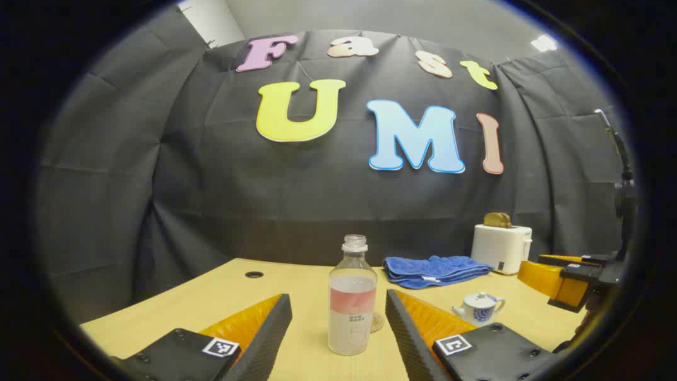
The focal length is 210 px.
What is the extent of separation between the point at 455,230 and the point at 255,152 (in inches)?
32.01

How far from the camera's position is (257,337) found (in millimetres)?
72

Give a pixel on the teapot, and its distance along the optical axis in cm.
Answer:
(480, 308), 20.5 cm

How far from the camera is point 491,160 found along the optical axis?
696mm

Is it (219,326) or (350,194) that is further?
(350,194)

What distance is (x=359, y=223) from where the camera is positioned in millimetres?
663

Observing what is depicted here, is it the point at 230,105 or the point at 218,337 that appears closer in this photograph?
the point at 218,337

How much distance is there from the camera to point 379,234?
66.3 cm

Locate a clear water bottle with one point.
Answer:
[352, 297]

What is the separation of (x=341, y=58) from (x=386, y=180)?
688mm

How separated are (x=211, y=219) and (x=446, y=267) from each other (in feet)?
2.781

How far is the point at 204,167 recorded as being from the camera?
663 millimetres

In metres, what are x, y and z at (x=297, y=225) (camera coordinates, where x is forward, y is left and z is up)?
(0.659, 0.140, -0.132)

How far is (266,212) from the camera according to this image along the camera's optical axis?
0.657m

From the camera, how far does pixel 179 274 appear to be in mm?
594

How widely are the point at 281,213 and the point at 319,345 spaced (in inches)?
19.64

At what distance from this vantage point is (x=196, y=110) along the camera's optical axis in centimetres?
69.4

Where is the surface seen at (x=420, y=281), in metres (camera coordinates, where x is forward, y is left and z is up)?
(0.477, -0.232, -0.283)

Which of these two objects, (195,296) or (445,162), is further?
(445,162)
